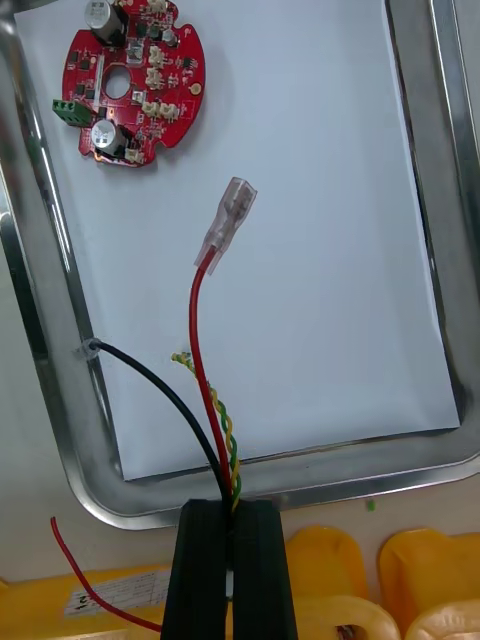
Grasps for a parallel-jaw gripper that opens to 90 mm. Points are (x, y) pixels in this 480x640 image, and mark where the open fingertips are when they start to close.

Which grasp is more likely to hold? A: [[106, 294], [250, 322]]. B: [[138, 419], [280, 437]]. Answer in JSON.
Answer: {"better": "B", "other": "misses"}

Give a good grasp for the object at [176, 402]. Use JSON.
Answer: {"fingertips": [[184, 444], [216, 393]]}

